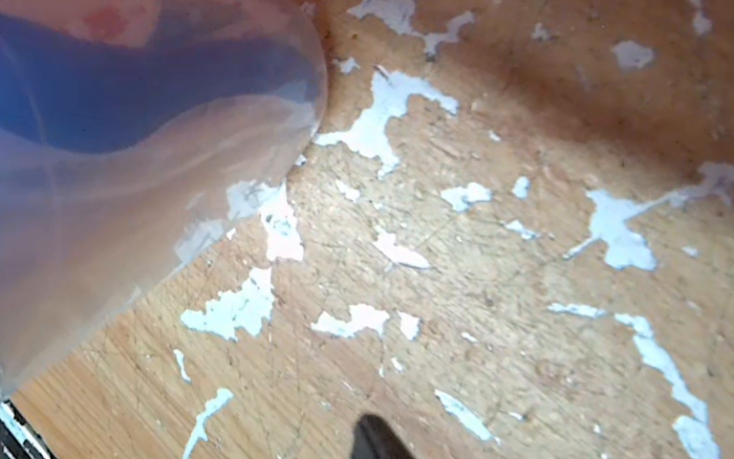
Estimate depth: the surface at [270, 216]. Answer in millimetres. It's 185 millimetres away.
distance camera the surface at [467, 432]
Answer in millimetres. That's 187 millimetres.
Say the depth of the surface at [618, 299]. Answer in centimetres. Somewhere near 16.3 centimetres.
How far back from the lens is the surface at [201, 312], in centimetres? Estimated at 20.5 centimetres.
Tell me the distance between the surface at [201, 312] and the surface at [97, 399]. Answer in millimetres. It's about 65 millimetres.
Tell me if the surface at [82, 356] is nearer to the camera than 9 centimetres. no
